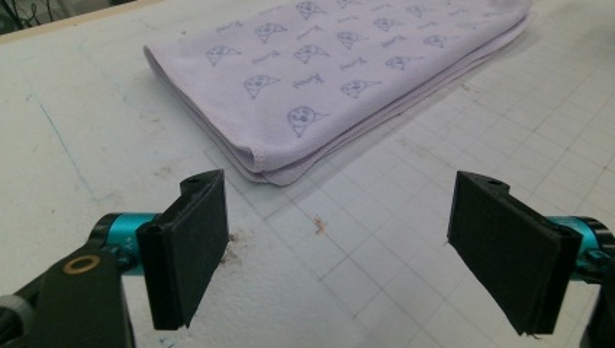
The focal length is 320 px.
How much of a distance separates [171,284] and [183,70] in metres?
0.227

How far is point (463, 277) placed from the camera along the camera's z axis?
157 mm

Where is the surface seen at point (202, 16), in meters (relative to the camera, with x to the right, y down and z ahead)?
(-0.118, -0.178, 0.355)

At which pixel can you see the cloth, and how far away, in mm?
(341, 80), 246 mm

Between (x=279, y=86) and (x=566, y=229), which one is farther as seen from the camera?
(x=279, y=86)

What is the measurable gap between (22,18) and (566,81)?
2.031 metres

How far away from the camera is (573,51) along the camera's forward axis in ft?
1.025

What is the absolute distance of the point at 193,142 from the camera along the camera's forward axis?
0.728ft

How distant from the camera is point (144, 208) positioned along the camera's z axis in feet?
0.606

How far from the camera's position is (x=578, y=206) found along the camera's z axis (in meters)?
0.189

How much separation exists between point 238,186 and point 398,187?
0.328 ft

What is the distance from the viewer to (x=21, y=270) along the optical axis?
0.157 meters

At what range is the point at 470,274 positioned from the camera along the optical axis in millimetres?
159

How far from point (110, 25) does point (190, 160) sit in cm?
24.0

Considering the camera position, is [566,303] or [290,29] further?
[290,29]

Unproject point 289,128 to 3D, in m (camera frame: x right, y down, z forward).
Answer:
(-0.011, -0.030, 0.208)

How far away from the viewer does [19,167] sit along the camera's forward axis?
20.5 cm

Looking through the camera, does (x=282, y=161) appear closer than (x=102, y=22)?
Yes
